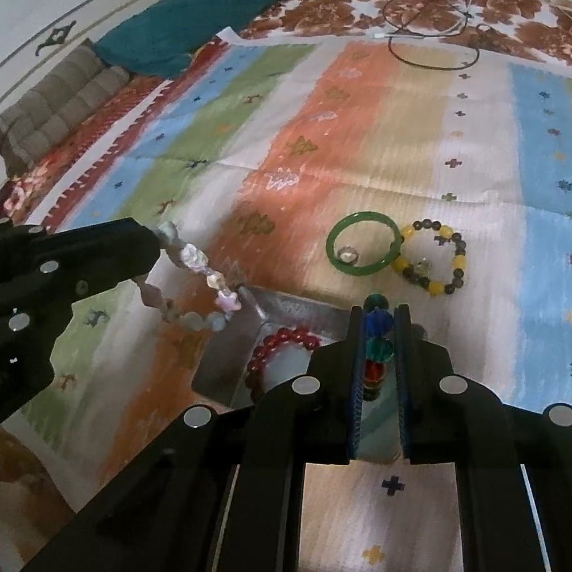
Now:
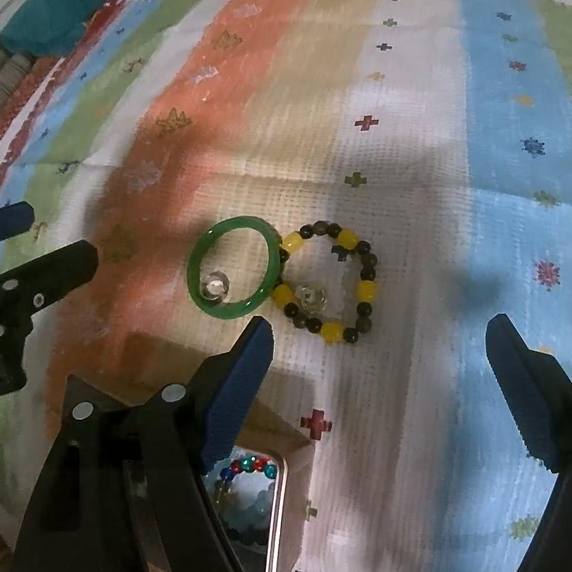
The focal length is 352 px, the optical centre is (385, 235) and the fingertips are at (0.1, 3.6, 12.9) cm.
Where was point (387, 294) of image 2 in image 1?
[472, 266]
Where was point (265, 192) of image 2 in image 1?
[385, 199]
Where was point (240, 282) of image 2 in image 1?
[367, 253]
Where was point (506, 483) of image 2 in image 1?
[558, 394]
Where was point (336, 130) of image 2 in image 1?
[432, 166]
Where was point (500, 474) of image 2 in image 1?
[553, 387]
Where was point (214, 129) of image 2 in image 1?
[338, 155]
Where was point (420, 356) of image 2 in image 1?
[495, 306]
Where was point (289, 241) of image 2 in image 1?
[405, 230]
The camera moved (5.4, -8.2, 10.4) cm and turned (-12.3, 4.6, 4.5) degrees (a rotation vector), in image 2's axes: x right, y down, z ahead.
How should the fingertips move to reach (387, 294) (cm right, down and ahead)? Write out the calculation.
Match in image 1: (472, 266)
Lens distortion: small
Without the rotation = (472, 266) rotated by (12.3, -4.6, -4.5) degrees = (442, 184)
Shift in y = 184 − 294 = -110 px
Pixels from centre = 184 − 235 = -51 px
Depth = (focal length × move down − pixels from centre × move ahead) ÷ shift = (352 × (-8.2) − (-51) × 10.4) ÷ (-110) = (-2886.4 − (-530.4)) ÷ (-110) = -2356 ÷ (-110) = 21.4 cm
Right of the camera = (x − centre x) × depth ÷ focal length = (387 − 385) × 21.4 ÷ 352 = 0.1 cm
Down from the camera = (y − centre y) × depth ÷ focal length = (294 − 235) × 21.4 ÷ 352 = 3.6 cm
From the fingertips = (right, down, depth) − fingertips = (0.1, 3.6, 21.4) − (0.1, 3.6, 12.9) = (0.0, 0.0, 8.5) cm
Between the fingers? no
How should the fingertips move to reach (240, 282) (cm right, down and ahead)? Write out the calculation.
Match in image 1: (367, 253)
Lens distortion: small
Without the rotation = (367, 253) rotated by (12.3, -4.6, -4.5) degrees = (337, 179)
Shift in y = 179 − 282 = -103 px
Pixels from centre = 179 − 235 = -56 px
Depth = (focal length × move down − pixels from centre × move ahead) ÷ shift = (352 × (-8.2) − (-56) × 10.4) ÷ (-103) = (-2886.4 − (-582.4)) ÷ (-103) = -2304 ÷ (-103) = 22.4 cm
Right of the camera ≈ -9.8 cm
Down from the camera ≈ 3.2 cm
From the fingertips = (right, down, depth) − fingertips = (-9.8, 3.2, 22.4) − (0.1, 3.6, 12.9) = (-9.9, -0.4, 9.5) cm
Between the fingers? no
